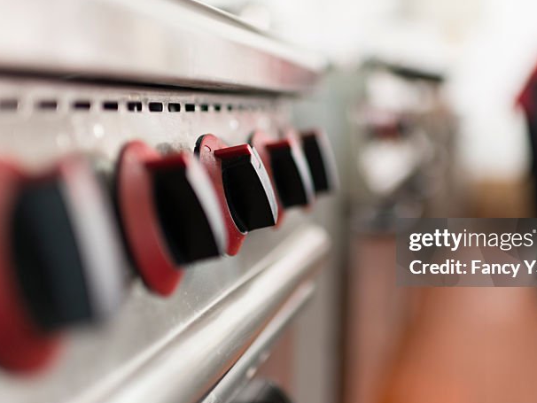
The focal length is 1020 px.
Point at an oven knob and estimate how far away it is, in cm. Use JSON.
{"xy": [31, 258], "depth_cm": 33.8}
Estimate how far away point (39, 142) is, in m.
0.390
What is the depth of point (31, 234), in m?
0.333
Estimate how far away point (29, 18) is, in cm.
36.3
